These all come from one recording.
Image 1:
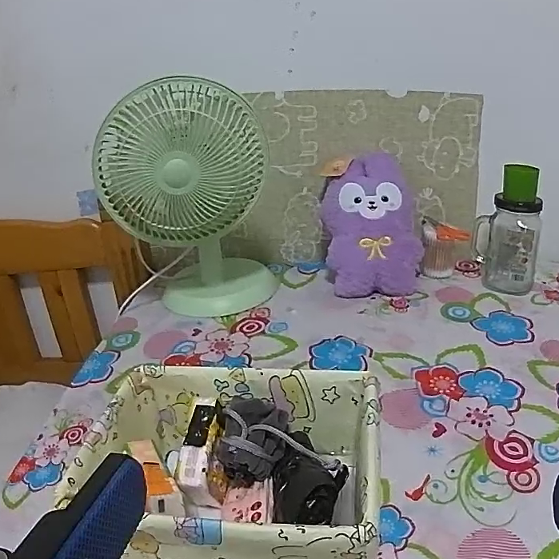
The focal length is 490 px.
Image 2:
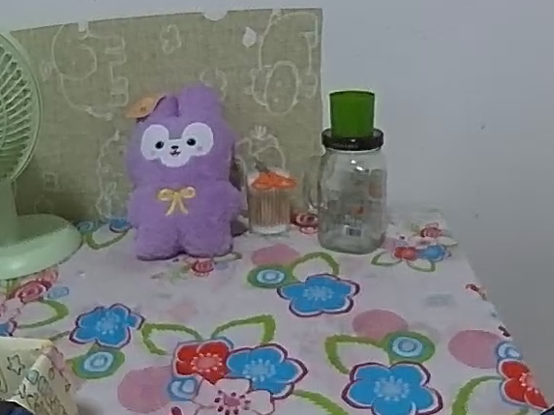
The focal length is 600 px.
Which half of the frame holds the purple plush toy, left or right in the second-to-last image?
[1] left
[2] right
2
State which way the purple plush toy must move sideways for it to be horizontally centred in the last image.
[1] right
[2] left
1
